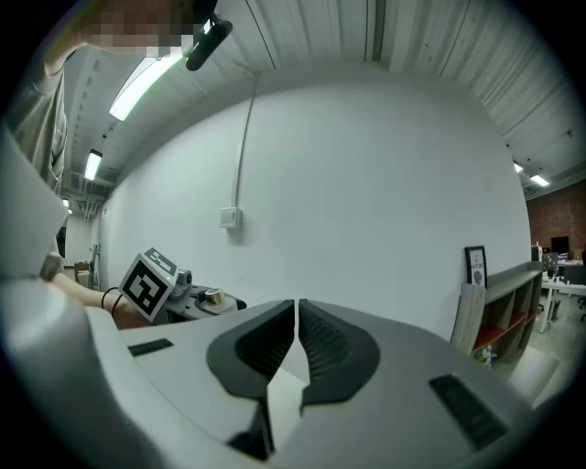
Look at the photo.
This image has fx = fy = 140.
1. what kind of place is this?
It looks like an indoor office or lab space with white walls and strip lights on the ceiling.
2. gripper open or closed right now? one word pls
Closed
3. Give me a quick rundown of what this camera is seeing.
A fisheye view looks past a gripper with dark ribbed fingers toward a plain white wall with a small white box and conduit on it. On the left, a person's arm is next to a cube with a black-and-white marker pattern. On the right there's a low shelf unit with a framed item on top, and desks further back.
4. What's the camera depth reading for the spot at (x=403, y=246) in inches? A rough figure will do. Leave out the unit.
17
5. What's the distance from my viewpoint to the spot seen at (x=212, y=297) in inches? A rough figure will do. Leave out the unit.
8
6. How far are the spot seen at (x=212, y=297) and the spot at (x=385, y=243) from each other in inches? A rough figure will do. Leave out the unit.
21
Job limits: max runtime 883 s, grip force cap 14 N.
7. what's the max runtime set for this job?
883 s
